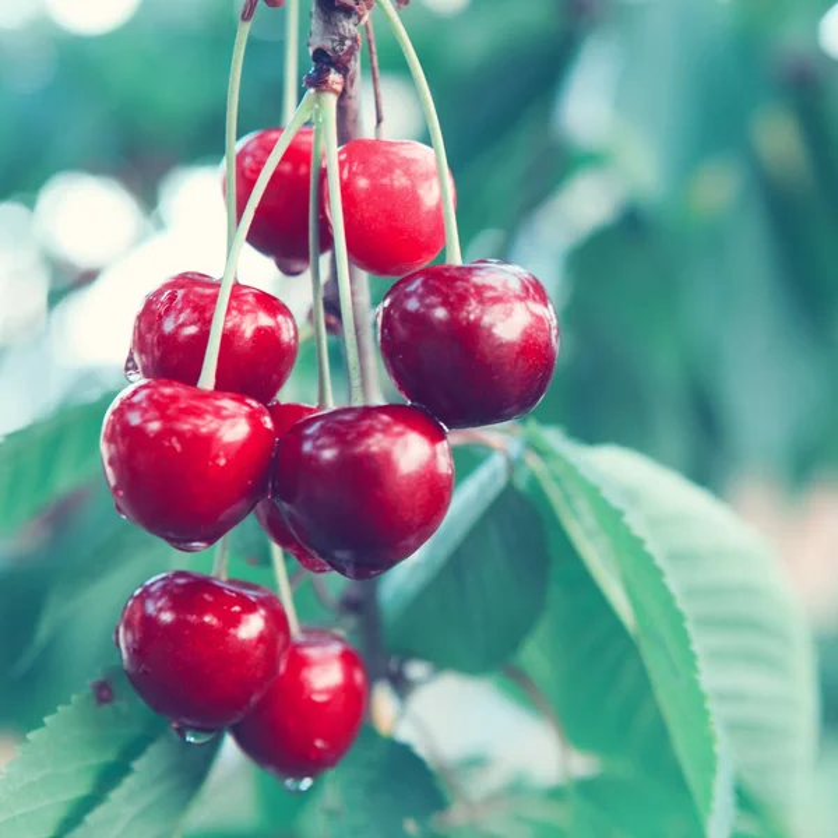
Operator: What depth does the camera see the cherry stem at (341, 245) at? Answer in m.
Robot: around 0.204 m
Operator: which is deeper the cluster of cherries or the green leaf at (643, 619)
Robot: the green leaf
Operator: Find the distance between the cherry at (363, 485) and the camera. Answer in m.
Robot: around 0.194 m
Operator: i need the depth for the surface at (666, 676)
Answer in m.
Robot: around 0.235 m
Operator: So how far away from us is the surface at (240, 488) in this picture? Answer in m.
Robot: around 0.198 m
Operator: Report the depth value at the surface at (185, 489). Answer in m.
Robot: around 0.195 m
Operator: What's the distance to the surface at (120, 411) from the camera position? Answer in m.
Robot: around 0.197 m
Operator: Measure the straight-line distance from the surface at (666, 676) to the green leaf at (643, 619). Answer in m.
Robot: around 0.010 m
